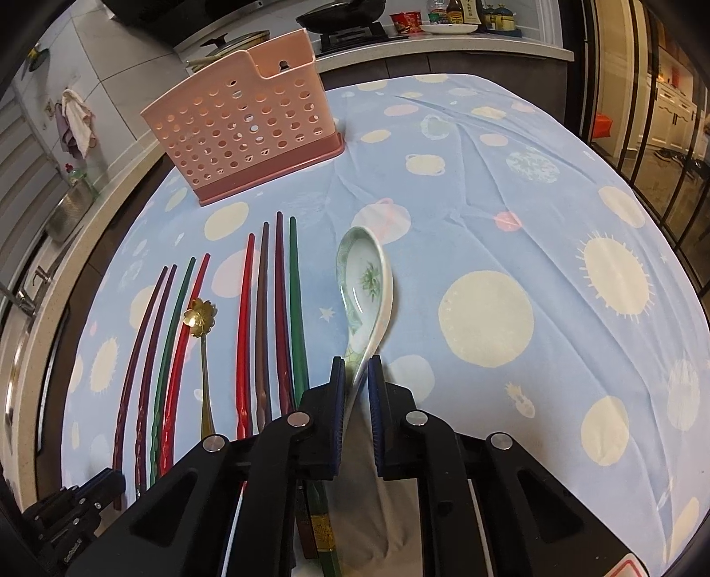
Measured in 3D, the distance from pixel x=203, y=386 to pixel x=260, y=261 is 9.8 cm.
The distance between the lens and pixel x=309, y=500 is 9.8 cm.
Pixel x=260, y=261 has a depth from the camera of 19.2 cm.
